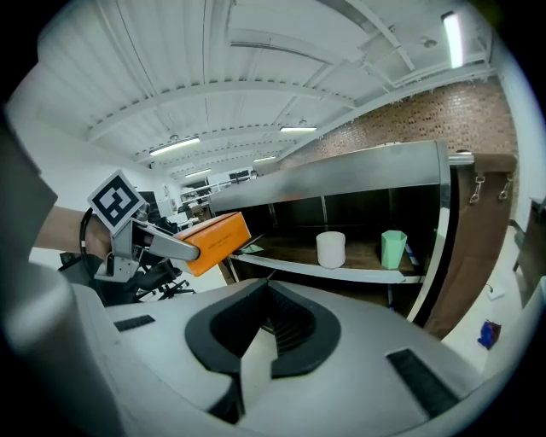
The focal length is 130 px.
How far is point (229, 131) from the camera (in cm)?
298.6
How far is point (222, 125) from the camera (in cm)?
265.4
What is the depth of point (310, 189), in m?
0.28
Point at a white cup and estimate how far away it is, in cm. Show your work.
Pixel: (332, 250)
Edges: (317, 250), (345, 250)
Apparent size = 345 - 317 = 28 px
Actual size ≈ 8.0 cm
Depth = focal length * actual size / apparent size = 130 * 8.0 / 28 = 37.1 cm
